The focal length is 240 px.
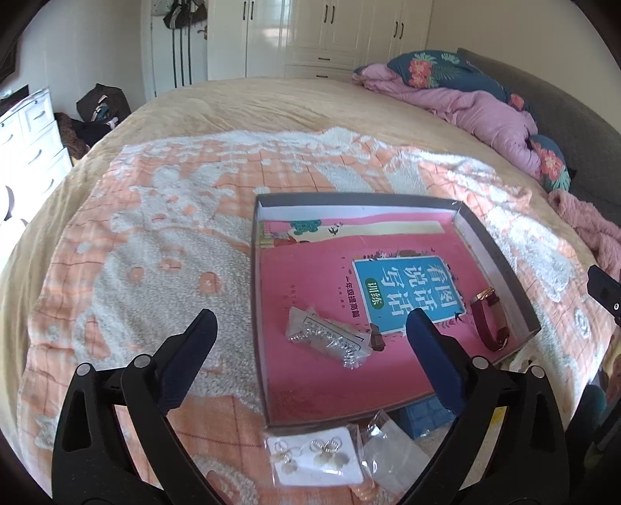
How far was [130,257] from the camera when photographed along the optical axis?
22.2 centimetres

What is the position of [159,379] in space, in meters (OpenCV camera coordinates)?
(-0.049, 0.043, 0.057)

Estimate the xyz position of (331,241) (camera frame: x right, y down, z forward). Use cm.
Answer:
(2.4, -0.7, 27.0)

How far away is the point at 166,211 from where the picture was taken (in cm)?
28.0

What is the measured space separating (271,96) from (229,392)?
0.950 meters

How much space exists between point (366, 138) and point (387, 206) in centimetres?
21.6

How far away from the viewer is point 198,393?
0.145m

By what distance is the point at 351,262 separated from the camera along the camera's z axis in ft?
0.821

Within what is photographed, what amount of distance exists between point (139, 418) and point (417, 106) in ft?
4.997

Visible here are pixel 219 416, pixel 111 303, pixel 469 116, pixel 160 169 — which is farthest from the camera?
pixel 469 116

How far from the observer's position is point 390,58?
1942 millimetres

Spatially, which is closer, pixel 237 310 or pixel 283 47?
pixel 237 310

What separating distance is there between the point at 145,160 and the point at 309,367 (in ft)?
1.513

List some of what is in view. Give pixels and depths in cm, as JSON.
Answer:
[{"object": "pink book", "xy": [311, 280], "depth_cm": 23.2}, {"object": "box", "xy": [497, 256], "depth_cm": 25.0}]

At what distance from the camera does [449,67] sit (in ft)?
2.698

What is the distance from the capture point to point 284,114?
616 millimetres

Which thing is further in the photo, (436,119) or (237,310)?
(436,119)

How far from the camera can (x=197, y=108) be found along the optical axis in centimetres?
64.6
